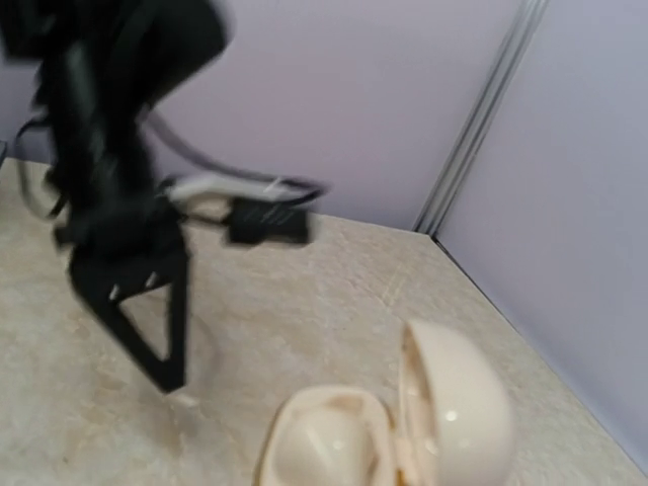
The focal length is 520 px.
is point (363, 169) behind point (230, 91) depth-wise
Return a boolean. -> true
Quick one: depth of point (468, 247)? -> roughly 90.7 cm
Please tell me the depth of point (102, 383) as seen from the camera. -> roughly 37.7 cm
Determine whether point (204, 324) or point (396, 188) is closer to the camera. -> point (204, 324)
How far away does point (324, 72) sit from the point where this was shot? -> roughly 76.5 cm
